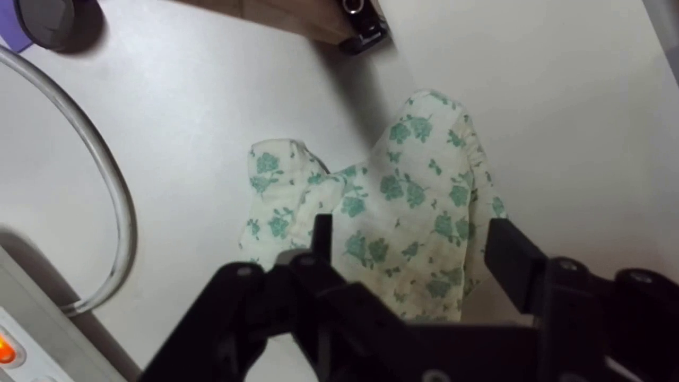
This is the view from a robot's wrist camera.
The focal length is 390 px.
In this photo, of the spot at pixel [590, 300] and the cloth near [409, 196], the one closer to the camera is the spot at pixel [590, 300].
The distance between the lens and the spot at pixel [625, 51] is 261 millimeters.
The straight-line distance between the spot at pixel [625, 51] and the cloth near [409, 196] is 184 millimeters.
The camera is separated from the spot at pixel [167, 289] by 267 millimeters.
